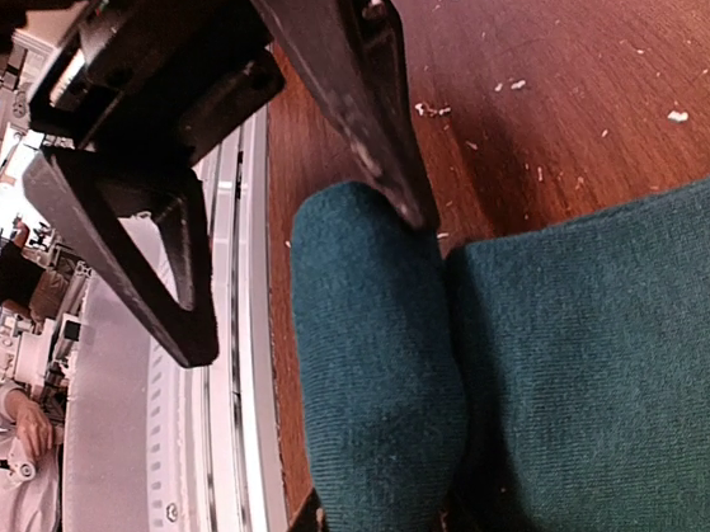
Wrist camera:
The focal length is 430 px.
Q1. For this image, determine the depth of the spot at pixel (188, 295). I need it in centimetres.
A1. about 12.3 centimetres

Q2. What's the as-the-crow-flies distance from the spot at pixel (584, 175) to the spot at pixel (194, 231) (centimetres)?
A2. about 11.8 centimetres

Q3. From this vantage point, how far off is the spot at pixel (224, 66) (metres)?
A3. about 0.120 metres

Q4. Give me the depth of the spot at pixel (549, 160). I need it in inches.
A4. about 4.0 inches

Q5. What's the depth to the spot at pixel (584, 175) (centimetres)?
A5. about 9.2 centimetres

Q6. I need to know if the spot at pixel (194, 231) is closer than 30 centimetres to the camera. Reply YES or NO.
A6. YES

